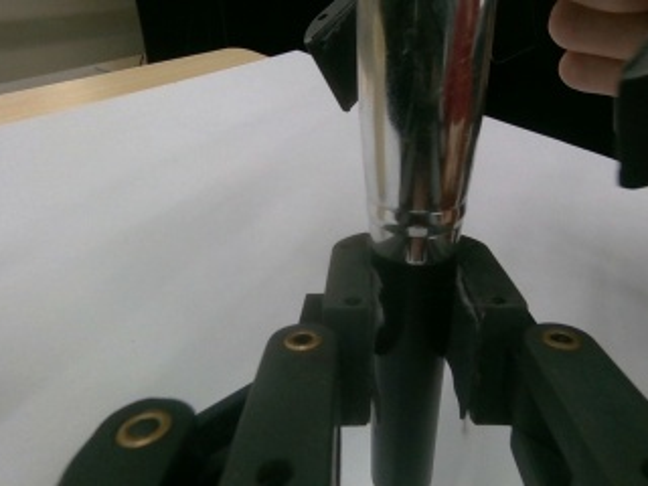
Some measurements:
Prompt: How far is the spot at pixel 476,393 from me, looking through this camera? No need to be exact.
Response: 73 millimeters

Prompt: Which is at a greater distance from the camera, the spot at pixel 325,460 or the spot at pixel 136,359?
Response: the spot at pixel 136,359

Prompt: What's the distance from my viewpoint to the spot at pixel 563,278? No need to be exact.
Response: 275 millimeters

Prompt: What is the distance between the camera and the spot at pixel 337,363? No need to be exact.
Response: 65 millimeters

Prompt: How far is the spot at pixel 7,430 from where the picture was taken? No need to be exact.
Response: 171 millimeters

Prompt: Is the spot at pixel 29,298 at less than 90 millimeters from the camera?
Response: nope

